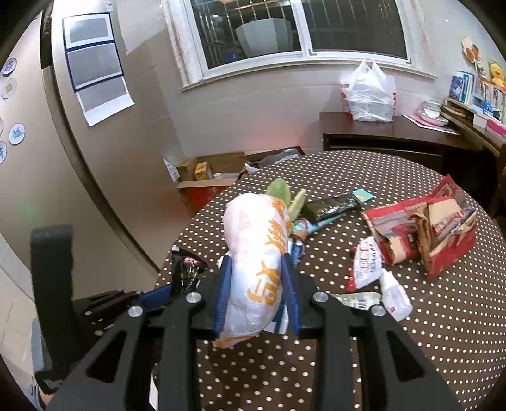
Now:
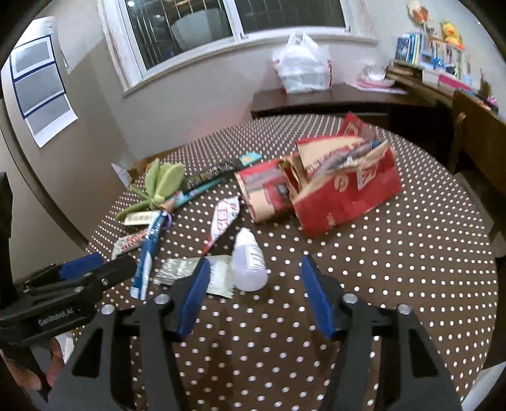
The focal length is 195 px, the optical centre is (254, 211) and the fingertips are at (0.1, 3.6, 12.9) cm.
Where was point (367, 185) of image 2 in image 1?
[460, 242]
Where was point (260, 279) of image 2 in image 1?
[407, 314]
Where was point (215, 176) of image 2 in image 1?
[341, 211]
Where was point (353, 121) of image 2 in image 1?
[450, 183]
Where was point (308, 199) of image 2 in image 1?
[438, 254]
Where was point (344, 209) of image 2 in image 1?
[446, 260]
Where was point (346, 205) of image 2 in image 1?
[448, 257]
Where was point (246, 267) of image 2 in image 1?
[403, 305]
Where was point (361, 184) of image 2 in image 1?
[459, 242]
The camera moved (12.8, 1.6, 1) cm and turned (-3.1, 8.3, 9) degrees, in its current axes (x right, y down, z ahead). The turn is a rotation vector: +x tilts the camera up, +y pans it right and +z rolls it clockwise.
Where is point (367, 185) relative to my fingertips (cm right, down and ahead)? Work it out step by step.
Match in image 1: (460, 242)
Lens distortion: too large to triangulate
Depth by eye: about 15.3 cm
Right of the camera: about 10.2 cm
Down from the camera: about -2.4 cm
From the fingertips = (right, down, depth) - fingertips = (10.2, -2.4, 15.3) - (0.1, 3.6, 12.9) = (10.1, -6.0, 2.4) cm
Between the fingers? no
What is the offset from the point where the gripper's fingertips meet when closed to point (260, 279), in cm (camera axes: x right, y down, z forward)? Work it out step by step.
Match in image 1: (407, 314)
Lens distortion: too large to triangulate
Depth by eye: about 13.3 cm
Right of the camera: about 0.4 cm
Down from the camera: about 4.9 cm
From the fingertips = (right, down, depth) - fingertips = (0.4, 4.9, 13.3) - (0.1, 3.6, 12.9) = (0.3, 1.3, 0.4) cm
Between the fingers? maybe
